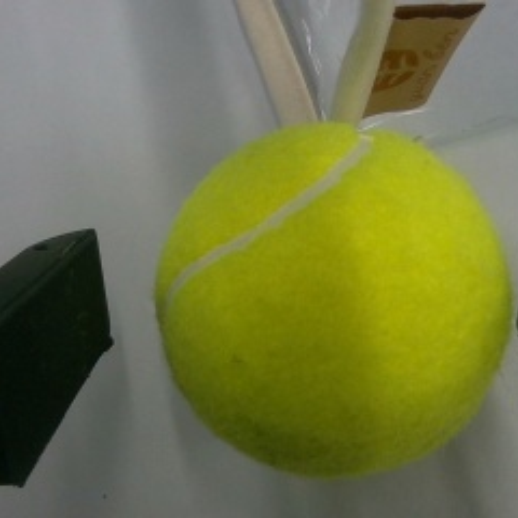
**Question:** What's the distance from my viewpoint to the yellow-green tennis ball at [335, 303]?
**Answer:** Approx. 6.4 cm.

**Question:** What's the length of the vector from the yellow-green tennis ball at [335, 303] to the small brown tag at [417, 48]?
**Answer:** Approx. 5.4 cm.

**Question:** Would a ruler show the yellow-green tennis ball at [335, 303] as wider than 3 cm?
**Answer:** Yes.

